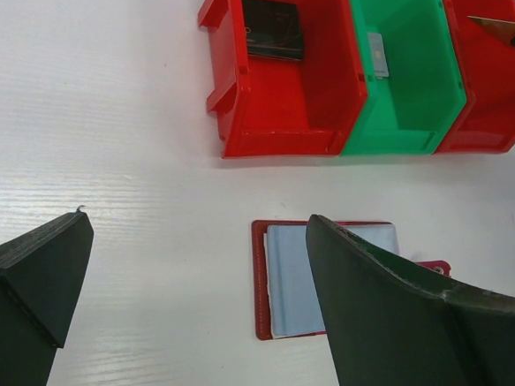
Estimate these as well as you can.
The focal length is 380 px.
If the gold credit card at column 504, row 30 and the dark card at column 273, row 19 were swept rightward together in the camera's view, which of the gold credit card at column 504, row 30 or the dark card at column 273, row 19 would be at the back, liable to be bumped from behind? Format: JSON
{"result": "the dark card"}
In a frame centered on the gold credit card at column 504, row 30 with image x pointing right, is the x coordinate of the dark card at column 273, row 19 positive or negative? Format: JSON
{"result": "negative"}
